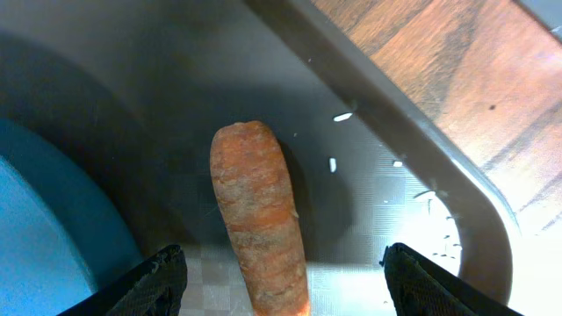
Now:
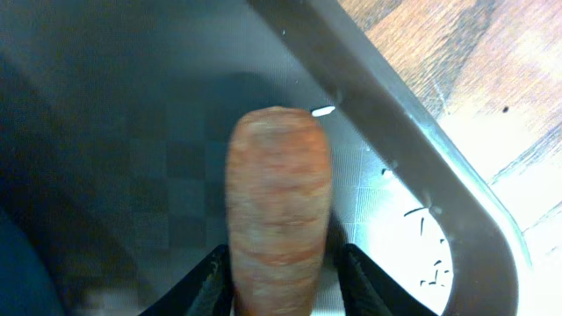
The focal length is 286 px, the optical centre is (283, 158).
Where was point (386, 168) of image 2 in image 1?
[396, 160]
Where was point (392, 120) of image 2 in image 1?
[397, 121]
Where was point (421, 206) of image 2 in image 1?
[427, 190]
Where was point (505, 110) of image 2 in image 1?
[492, 108]
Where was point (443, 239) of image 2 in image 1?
[449, 217]
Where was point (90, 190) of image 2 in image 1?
[166, 188]
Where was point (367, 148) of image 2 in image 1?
[380, 144]
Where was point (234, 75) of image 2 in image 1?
[273, 94]
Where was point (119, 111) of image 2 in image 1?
[188, 126]
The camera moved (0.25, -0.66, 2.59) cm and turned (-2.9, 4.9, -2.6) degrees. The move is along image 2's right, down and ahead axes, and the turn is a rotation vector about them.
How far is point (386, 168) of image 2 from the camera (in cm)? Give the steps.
Match in image 1: (396, 160)
Lens distortion: small
With the camera's turn undone = (396, 160) rotated by (2.9, -4.9, 2.6) degrees = (369, 150)
Disparity in y = 150 - 168 = -18 px
Pixels from centre = 150 - 158 = -8 px
Depth = (focal length × move down - pixels from centre × move ahead) / disparity = (286 × (-0.66) - (-8) × 2.59) / (-18) = (-188.76 - (-20.72)) / (-18) = -168.04 / (-18) = 9.3 cm
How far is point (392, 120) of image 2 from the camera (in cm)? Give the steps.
Match in image 1: (397, 121)
Lens distortion: small
With the camera's turn undone = (397, 121) rotated by (2.9, -4.9, 2.6) degrees = (372, 112)
Disparity in x = 372 - 392 = -20 px
Pixels from centre = 372 - 283 = 89 px
Depth = (focal length × move right - pixels from centre × move ahead) / disparity = (286 × 0.25 - 89 × 2.59) / (-20) = (71.5 - 230.51) / (-20) = -159.01 / (-20) = 8.0 cm
